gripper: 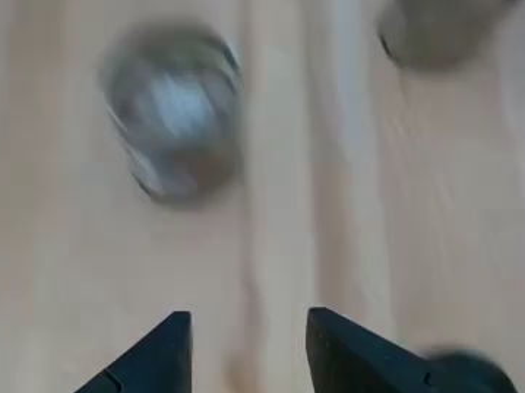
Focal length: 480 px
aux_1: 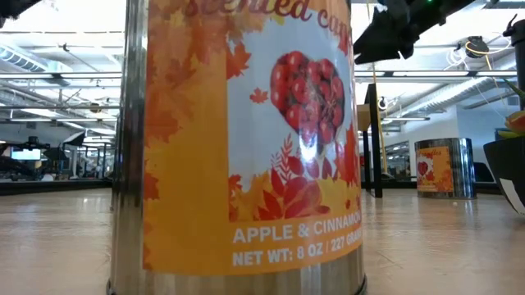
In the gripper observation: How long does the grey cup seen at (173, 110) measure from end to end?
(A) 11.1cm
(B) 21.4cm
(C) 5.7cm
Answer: A
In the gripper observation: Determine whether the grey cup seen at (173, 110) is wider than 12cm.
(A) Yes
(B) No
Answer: B
